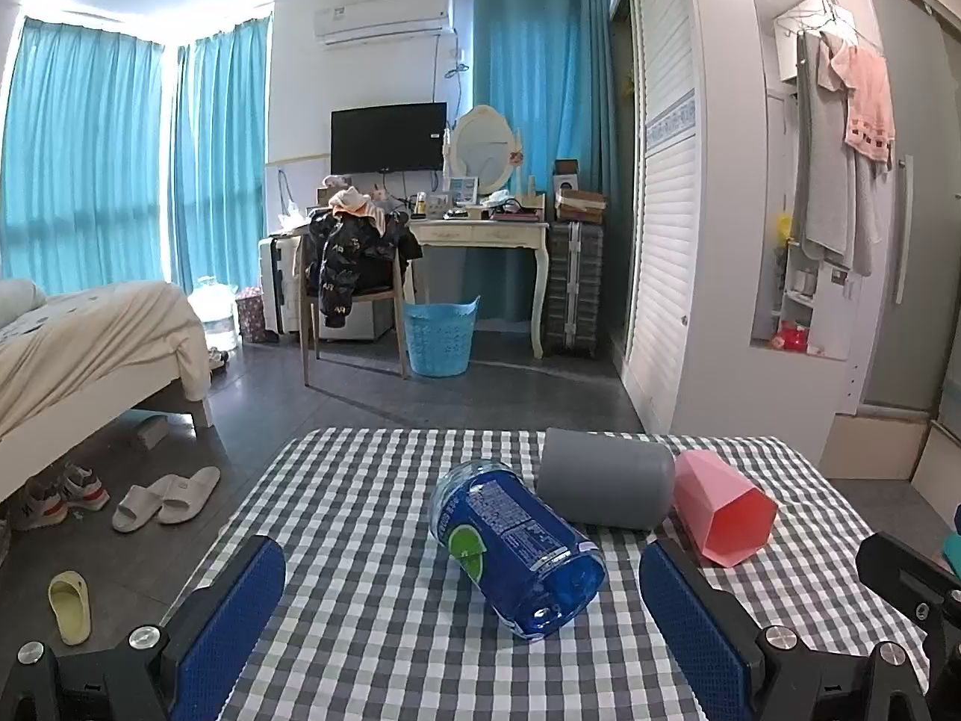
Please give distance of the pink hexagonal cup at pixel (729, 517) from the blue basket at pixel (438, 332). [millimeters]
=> Approx. 1809mm.
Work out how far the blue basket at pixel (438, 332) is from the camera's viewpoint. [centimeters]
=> Approx. 201cm.
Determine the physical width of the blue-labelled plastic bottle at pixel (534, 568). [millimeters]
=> Approx. 60mm.
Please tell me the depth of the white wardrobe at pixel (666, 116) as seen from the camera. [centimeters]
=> Approx. 124cm.
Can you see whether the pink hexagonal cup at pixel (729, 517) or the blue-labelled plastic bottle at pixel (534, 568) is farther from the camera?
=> The pink hexagonal cup.
